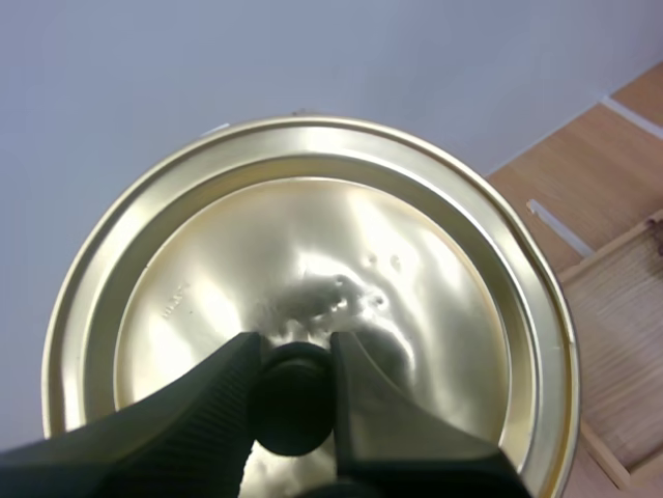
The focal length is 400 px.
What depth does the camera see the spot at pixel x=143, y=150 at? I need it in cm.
It's 25.5 cm away.
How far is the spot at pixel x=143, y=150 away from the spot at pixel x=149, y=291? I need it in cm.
I'd say 14.2 cm.
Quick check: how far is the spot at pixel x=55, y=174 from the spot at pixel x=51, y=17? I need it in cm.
Approximately 8.9 cm.
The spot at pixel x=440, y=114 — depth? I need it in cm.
About 37.0 cm from the camera.
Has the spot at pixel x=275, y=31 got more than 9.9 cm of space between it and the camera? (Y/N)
Y.
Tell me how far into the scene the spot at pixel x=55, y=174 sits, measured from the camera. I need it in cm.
That's 23.8 cm.
